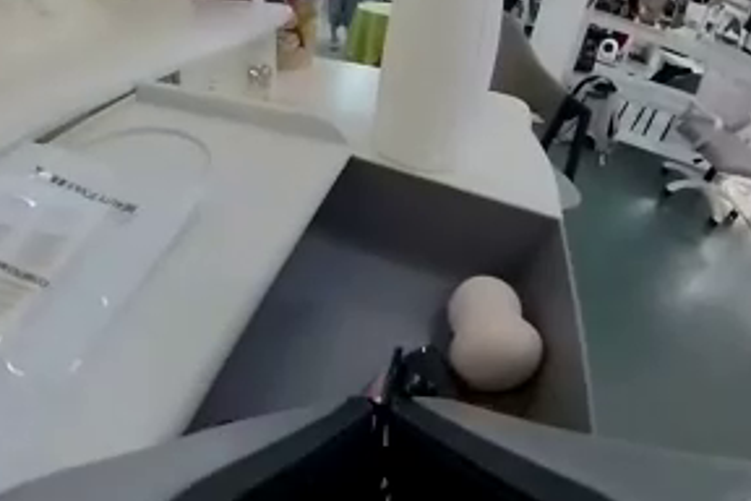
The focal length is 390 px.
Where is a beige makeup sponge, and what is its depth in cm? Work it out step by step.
Pixel: (491, 335)
Edges: (449, 353), (541, 353)
Size in pixels = 541 - 449 = 92 px
True size ~ 3.9 cm
Depth = focal length * true size / size in pixels = 390 * 3.9 / 92 = 16.5 cm
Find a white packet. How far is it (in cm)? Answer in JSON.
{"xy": [27, 270], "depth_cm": 10.7}
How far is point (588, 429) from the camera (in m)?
0.111
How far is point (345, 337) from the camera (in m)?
0.187
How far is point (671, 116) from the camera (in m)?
2.620
